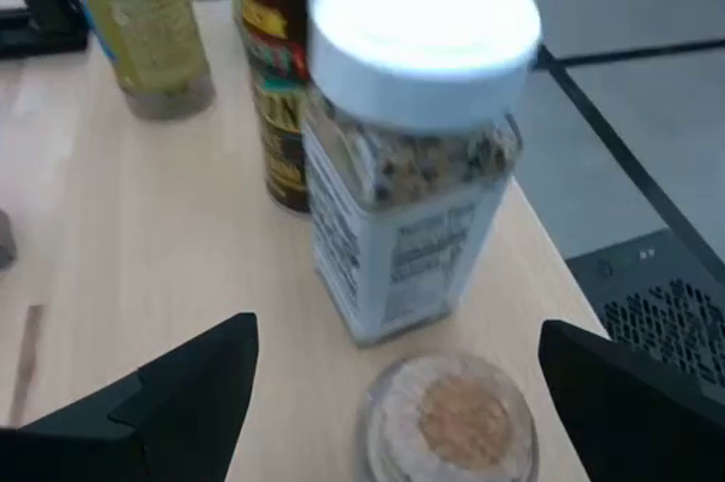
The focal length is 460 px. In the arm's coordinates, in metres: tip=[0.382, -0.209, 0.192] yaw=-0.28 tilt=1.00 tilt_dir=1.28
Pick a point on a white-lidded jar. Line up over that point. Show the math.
White-lidded jar: at (414, 169)
Where the gripper would land: (387, 409)
Gap right in the image: about 0.000 m
Gap up in the image: about 0.022 m
Image right, in the arm's axes = (cos(yaw), sin(yaw)) = (cos(-0.28), sin(-0.28)) = (0.961, -0.276)
Image up, in the arm's axes = (-sin(yaw), cos(yaw)) = (0.276, 0.961)
Move = gap right * image right + gap up * image up = 0.000 * (0.961, -0.276) + 0.022 * (0.276, 0.961) = (0.006, 0.021) m
Goal = tip + move = (0.382, -0.209) + (0.006, 0.021) = (0.388, -0.188) m
Length of the move = sqrt(0.006^2 + 0.021^2) = 0.022 m
Lined up before moving (within 0.02 m)? 0.022 >= 0.02, so no
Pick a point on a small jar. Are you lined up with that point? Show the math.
Small jar: at (449, 423)
Where the gripper would land: (387, 409)
Gap right in the image: about 0.007 m
Gap up in the image: about -0.022 m
Image right, in the arm's axes = (cos(yaw), sin(yaw)) = (cos(-0.28), sin(-0.28)) = (0.961, -0.276)
Image up, in the arm's axes = (-sin(yaw), cos(yaw)) = (0.276, 0.961)
Move = gap right * image right + gap up * image up = 0.007 * (0.961, -0.276) + (-0.022) * (0.276, 0.961) = (0.001, -0.023) m
Goal = tip + move = (0.382, -0.209) + (0.001, -0.023) = (0.383, -0.232) m
Length of the move = sqrt(0.001^2 + (-0.023)^2) = 0.023 m
Lined up (within 0.02 m)? 0.023 >= 0.02, so no
